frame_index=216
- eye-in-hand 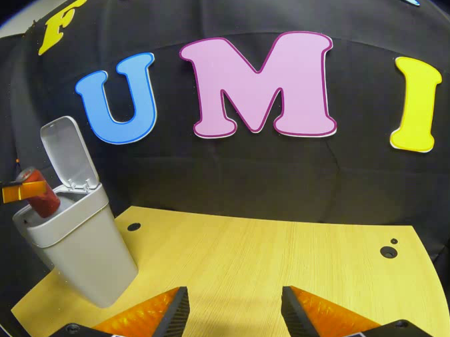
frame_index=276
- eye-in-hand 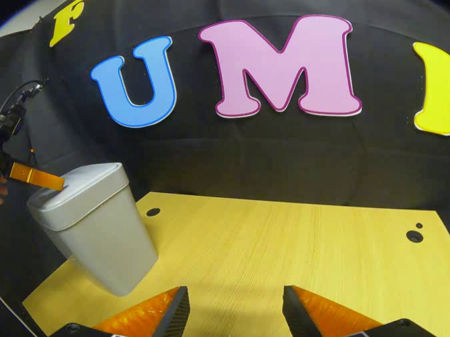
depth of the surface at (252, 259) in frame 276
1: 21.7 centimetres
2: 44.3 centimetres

2

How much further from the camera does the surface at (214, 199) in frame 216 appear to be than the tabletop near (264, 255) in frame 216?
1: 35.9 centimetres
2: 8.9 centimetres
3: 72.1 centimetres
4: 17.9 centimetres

4

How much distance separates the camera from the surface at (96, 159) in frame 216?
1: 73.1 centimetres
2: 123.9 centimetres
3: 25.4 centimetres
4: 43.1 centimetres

1

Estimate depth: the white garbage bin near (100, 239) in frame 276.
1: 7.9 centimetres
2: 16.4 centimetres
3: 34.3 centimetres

3

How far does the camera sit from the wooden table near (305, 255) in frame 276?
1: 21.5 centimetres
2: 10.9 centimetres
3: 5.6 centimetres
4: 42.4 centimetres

4

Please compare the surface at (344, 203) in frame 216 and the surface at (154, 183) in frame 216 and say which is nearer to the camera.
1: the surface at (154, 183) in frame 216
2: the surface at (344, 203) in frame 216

2

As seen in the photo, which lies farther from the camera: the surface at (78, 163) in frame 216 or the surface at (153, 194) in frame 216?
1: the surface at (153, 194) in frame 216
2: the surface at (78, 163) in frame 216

1

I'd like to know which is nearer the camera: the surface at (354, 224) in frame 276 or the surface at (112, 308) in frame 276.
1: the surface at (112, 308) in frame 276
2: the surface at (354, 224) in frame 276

1

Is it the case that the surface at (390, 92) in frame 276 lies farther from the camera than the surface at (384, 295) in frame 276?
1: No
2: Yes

2

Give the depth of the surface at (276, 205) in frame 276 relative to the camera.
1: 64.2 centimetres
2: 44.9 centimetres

1

